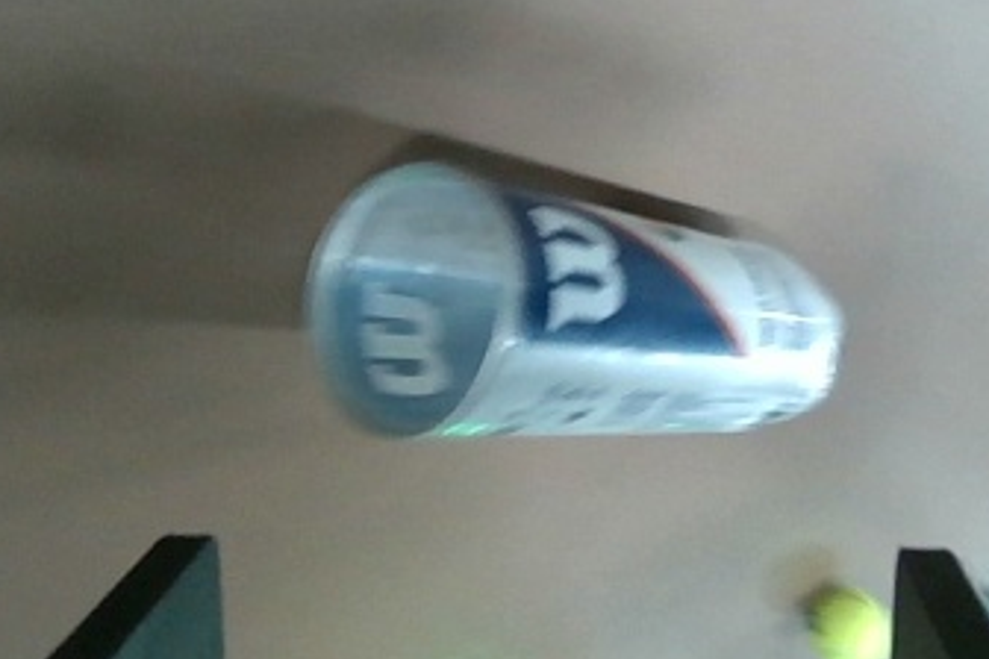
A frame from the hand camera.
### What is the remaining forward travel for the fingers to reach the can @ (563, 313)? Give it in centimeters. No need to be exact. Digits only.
13

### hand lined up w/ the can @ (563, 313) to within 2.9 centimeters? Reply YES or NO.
YES

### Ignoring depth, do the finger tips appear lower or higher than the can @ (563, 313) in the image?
lower

